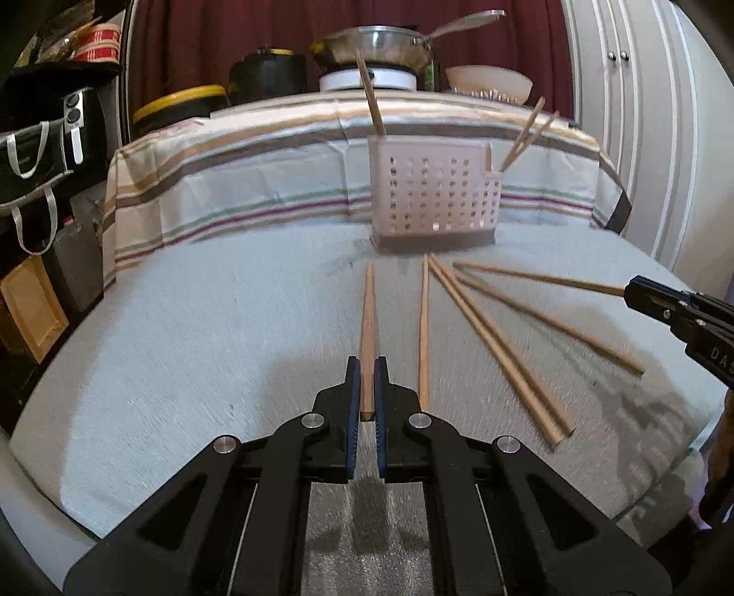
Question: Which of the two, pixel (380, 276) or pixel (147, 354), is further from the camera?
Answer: pixel (380, 276)

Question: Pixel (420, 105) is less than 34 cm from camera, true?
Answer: no

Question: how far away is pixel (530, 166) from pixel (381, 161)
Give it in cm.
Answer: 41.0 cm

